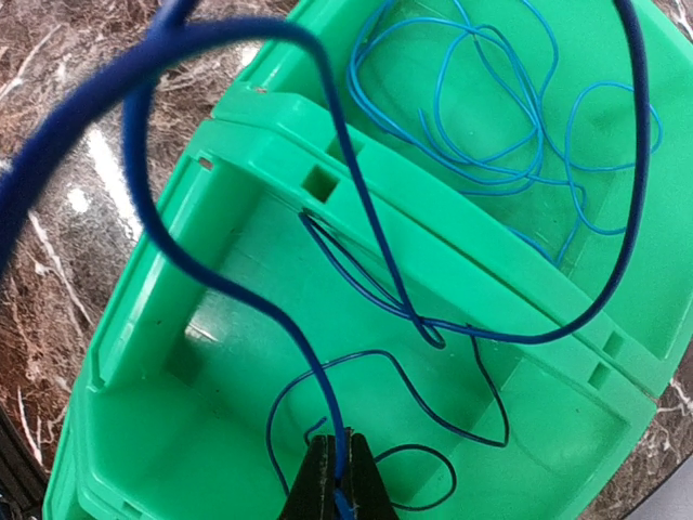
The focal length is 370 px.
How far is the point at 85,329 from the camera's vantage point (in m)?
0.16

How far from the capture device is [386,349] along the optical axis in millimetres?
158

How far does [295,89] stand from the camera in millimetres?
121

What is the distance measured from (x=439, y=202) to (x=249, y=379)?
0.12 metres

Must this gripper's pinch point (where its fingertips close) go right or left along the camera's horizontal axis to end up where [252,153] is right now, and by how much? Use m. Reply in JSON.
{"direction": "left", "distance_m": 0.019}

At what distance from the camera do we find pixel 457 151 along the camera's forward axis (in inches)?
6.04

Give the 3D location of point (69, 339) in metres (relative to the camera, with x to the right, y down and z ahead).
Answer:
(-0.145, 0.043, 0.163)

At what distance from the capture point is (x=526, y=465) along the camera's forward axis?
11.1cm

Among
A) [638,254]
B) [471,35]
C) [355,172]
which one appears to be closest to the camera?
[355,172]

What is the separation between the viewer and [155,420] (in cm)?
12.3

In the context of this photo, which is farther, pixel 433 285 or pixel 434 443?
pixel 434 443

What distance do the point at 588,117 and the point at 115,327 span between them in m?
0.23

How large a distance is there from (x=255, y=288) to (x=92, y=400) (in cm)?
8.2

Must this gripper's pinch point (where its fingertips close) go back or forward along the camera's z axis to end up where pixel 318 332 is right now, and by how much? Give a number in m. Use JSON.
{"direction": "forward", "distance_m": 0.065}

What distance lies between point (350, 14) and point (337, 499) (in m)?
0.15

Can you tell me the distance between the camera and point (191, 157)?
0.389 feet

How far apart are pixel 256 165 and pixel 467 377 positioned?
0.439 feet

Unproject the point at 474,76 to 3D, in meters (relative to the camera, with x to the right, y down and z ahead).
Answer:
(0.065, -0.087, 0.152)

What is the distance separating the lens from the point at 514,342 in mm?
80

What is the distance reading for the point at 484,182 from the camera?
0.15 m

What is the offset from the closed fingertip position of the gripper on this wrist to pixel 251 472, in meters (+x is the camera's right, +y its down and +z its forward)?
(-0.035, 0.034, 0.038)

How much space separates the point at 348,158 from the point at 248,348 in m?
0.11

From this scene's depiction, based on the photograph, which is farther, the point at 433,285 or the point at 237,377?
the point at 237,377

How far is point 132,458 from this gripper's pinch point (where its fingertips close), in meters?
0.07

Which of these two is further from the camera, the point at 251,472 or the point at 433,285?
the point at 251,472

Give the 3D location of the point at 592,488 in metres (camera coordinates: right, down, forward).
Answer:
(0.080, 0.071, 0.082)

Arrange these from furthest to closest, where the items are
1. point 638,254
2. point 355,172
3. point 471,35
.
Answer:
point 471,35, point 638,254, point 355,172
